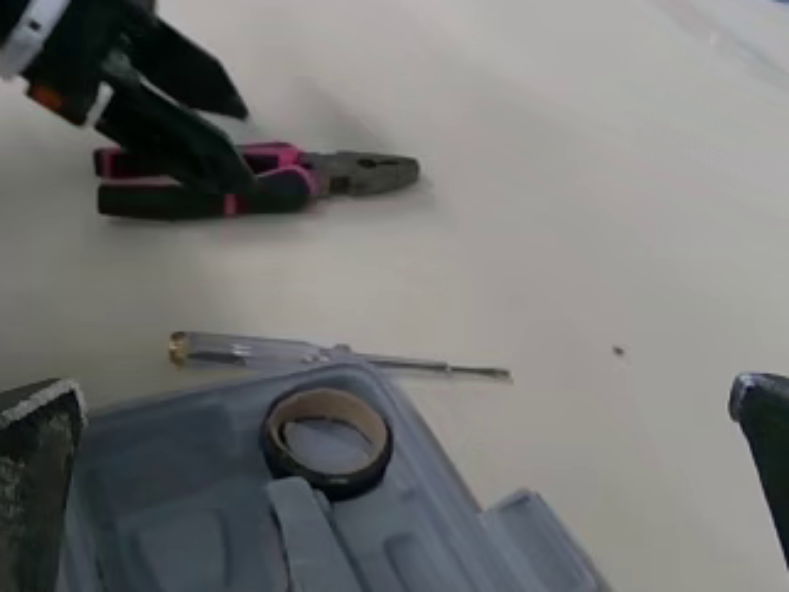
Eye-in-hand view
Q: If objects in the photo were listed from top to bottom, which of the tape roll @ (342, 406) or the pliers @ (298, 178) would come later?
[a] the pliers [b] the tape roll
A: b
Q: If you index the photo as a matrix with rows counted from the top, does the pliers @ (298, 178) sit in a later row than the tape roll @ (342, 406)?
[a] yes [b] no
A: b
